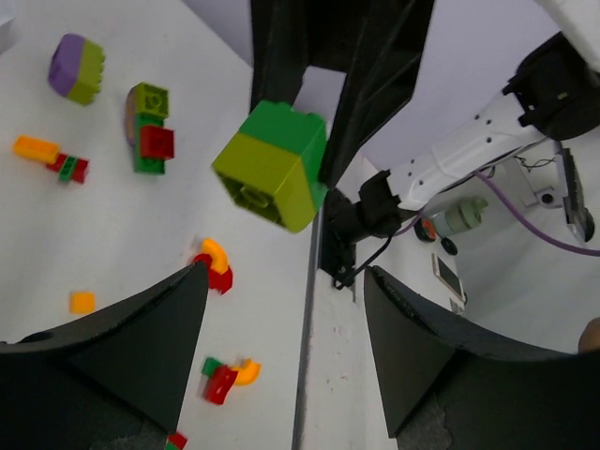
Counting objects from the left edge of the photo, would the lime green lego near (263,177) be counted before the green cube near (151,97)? no
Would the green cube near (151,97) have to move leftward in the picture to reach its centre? no
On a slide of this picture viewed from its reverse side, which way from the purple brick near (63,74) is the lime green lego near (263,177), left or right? left
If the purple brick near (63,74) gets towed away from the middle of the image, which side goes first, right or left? left
